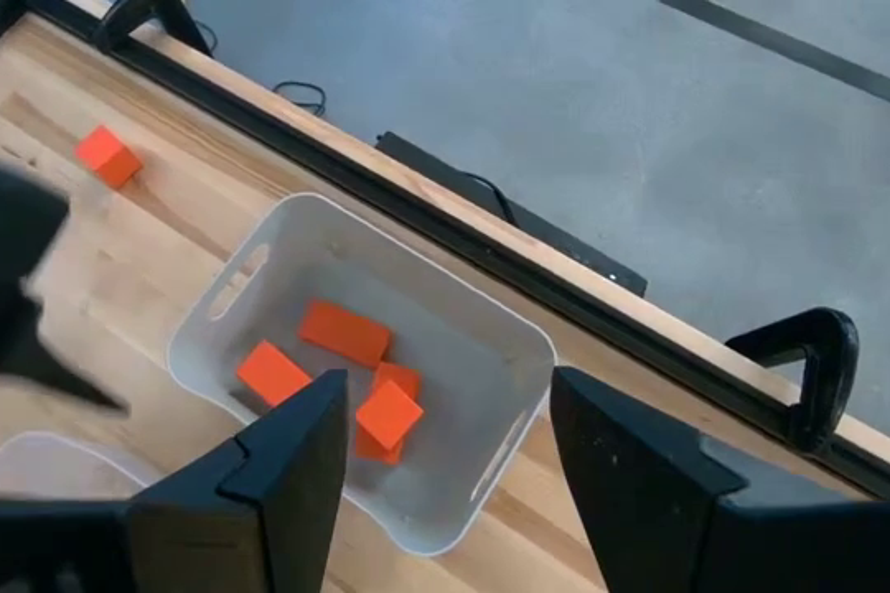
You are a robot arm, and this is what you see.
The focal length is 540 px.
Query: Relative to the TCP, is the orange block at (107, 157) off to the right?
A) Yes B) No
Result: B
